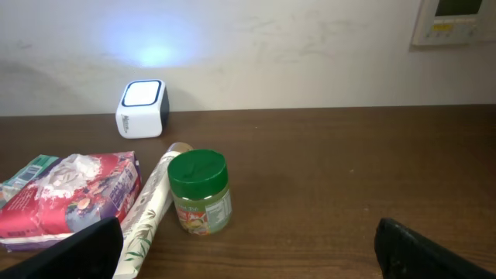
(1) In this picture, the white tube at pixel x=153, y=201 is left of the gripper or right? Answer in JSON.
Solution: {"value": "left"}
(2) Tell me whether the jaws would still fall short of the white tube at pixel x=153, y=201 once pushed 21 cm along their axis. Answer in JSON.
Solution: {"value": false}
